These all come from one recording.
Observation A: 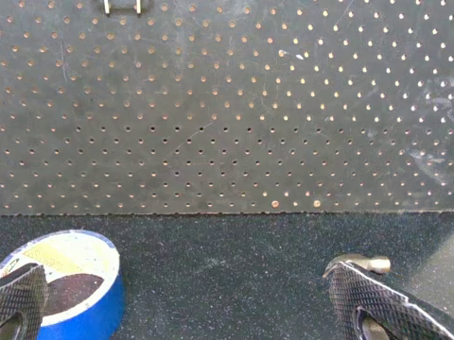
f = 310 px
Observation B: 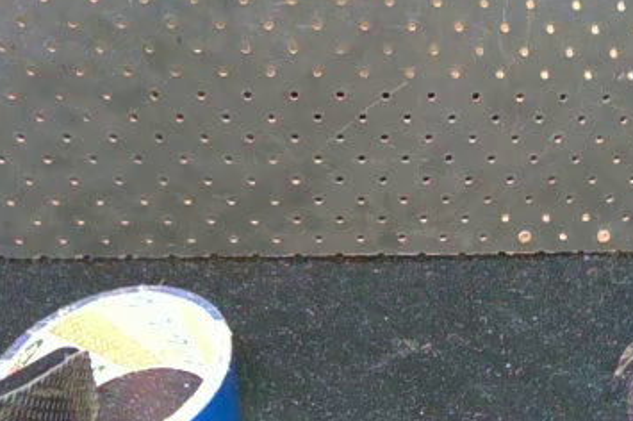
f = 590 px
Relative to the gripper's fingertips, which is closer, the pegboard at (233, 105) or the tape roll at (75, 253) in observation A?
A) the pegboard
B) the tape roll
B)
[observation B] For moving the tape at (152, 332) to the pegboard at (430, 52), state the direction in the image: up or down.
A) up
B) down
A)
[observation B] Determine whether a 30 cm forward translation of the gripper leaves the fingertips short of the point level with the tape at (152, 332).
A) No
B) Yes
A)
